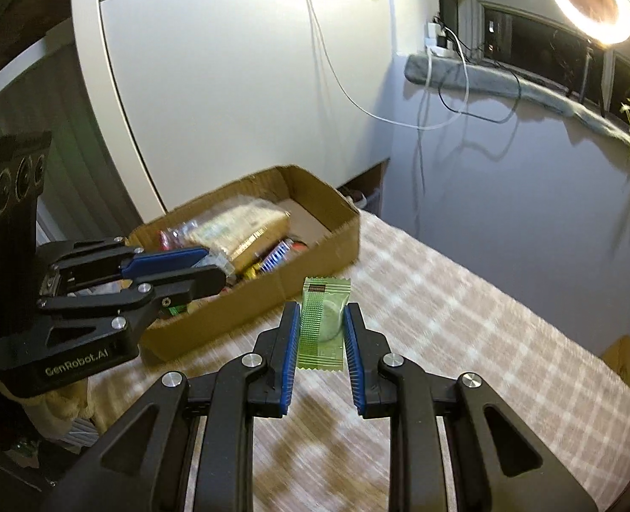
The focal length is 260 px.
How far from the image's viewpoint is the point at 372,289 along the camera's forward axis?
273 mm

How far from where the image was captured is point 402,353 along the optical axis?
0.220 meters

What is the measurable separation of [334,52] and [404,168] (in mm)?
421

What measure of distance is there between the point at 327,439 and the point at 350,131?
0.600 meters

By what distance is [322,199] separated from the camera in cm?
32.3

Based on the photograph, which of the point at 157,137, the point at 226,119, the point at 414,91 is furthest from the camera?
the point at 414,91

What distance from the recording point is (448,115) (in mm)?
518

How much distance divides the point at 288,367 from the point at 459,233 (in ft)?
2.500

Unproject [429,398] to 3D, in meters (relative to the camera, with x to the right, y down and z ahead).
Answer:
(0.032, 0.040, 0.061)

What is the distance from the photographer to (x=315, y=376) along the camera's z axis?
21.5 centimetres

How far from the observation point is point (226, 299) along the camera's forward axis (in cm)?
21.5

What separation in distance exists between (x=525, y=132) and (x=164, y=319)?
2.350 feet

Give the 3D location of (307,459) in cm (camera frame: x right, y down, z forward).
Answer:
(-0.7, 16.3, 16.3)

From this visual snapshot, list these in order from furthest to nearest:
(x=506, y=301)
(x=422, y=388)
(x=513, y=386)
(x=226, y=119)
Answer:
(x=226, y=119) → (x=506, y=301) → (x=513, y=386) → (x=422, y=388)

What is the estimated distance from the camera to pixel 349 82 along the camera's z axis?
1.581 feet

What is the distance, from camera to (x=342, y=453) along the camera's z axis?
0.165 meters

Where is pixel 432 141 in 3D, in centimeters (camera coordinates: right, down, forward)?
(31.6, -30.4, 60.2)

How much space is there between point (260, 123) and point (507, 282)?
0.772 metres

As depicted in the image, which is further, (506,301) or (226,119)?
(226,119)

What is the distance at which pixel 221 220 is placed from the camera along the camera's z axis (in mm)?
281

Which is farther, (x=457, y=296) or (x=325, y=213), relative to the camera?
(x=325, y=213)

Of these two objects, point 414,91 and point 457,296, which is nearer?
point 457,296

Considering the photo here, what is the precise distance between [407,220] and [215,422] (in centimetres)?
86.8
